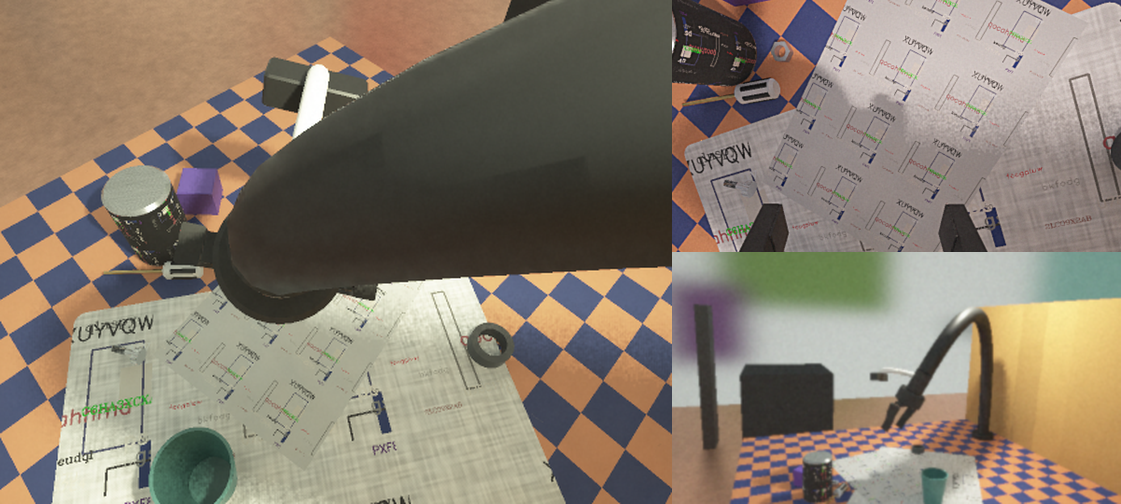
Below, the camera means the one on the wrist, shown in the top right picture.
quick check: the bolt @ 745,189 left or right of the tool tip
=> Left.
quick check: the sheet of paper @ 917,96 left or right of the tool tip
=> Right.
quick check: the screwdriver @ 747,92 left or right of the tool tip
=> Left.
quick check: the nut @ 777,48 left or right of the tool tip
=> Left.
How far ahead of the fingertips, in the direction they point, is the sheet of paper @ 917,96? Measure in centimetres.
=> 15.8 centimetres.
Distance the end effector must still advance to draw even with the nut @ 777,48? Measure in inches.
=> 7.8 inches.
